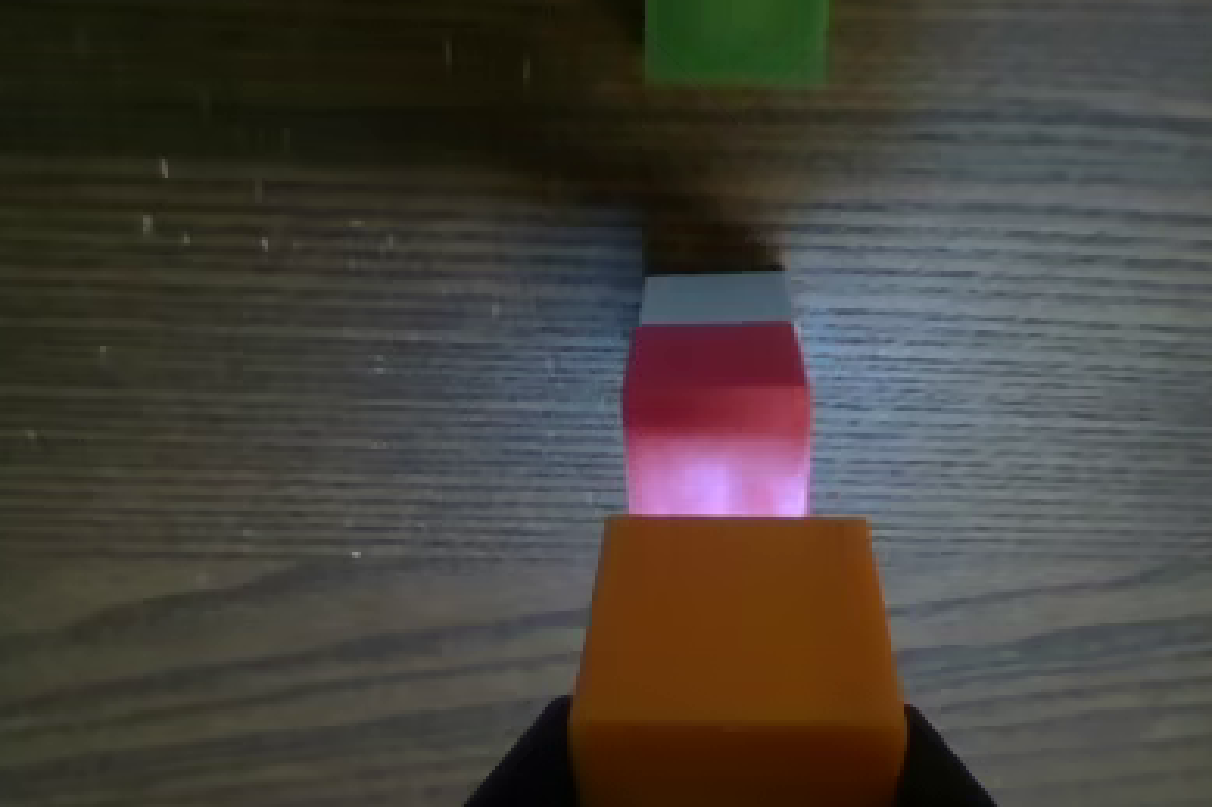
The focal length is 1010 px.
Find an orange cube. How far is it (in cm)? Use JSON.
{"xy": [736, 727], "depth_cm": 7.7}
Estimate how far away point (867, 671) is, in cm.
8.1
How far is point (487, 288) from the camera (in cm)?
18.1
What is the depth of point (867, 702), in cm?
7.9
